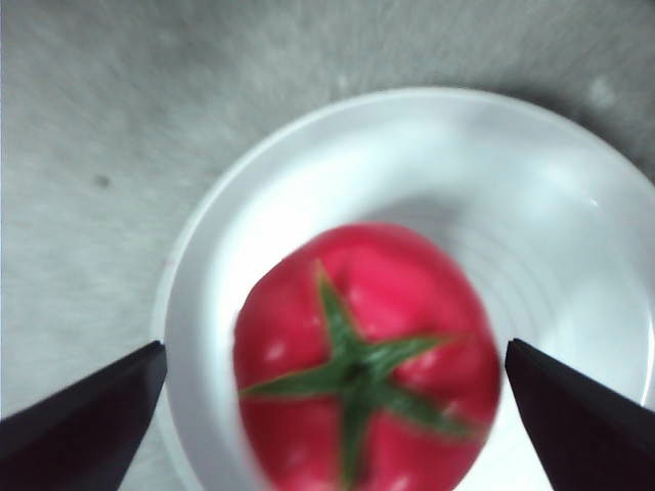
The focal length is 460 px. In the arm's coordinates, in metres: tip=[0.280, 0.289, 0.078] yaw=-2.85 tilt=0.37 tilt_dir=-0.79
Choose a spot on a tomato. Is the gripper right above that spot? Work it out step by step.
Tomato: pixel (367, 359)
Where the gripper would land: (339, 354)
Gap right in the picture ≈ 0.010 m
Gap up in the picture ≈ 0.006 m
Picture right, in the arm's axes = (cos(yaw), sin(yaw)) = (cos(-2.85), sin(-2.85)) = (-0.958, -0.287)
Picture up, in the arm's axes = (-sin(yaw), cos(yaw)) = (0.287, -0.958)
Move = gap right × picture right + gap up × picture up = 0.010 × (-0.958, -0.287) + 0.006 × (0.287, -0.958) = (-0.008, -0.009) m
Goal = tip + move = (0.280, 0.289) + (-0.008, -0.009) = (0.272, 0.280) m
Length of the move = √((-0.008)² + (-0.009)²) = 0.012 m
Lined up (within 0.02 m)? 0.012 < 0.02, so yes
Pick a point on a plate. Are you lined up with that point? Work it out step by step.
Plate: pixel (307, 175)
Where the gripper would land: (339, 354)
Gap right in the picture ≈ -0.019 m
Gap up in the picture ≈ 0.053 m
Picture right, in the arm's axes = (cos(yaw), sin(yaw)) = (cos(-2.85), sin(-2.85)) = (-0.958, -0.287)
Picture up, in the arm's axes = (-sin(yaw), cos(yaw)) = (0.287, -0.958)
Move = gap right × picture right + gap up × picture up = -0.019 × (-0.958, -0.287) + 0.053 × (0.287, -0.958) = (0.033, -0.045) m
Goal = tip + move = (0.280, 0.289) + (0.033, -0.045) = (0.313, 0.244) m
Length of the move = √(0.033² + (-0.045)²) = 0.056 m
Lined up (within 0.02 m)? 0.056 ≥ 0.02, so no
